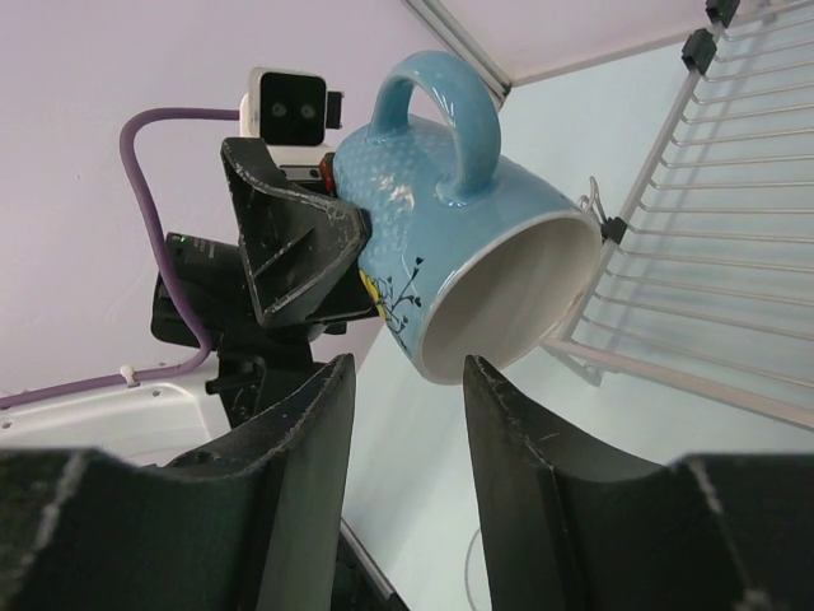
Operator: Which direction, right or left, would a robot push the rack near [696, 306] to get it to the pale blue cup?
Robot: left
Operator: To end up at the pale blue cup, does the rack near [696, 306] have to move farther from the camera or closer to it?
Robot: closer
Operator: Would the pale blue cup be too wide for fingers opened to 16 cm? (yes/no)
Robot: no
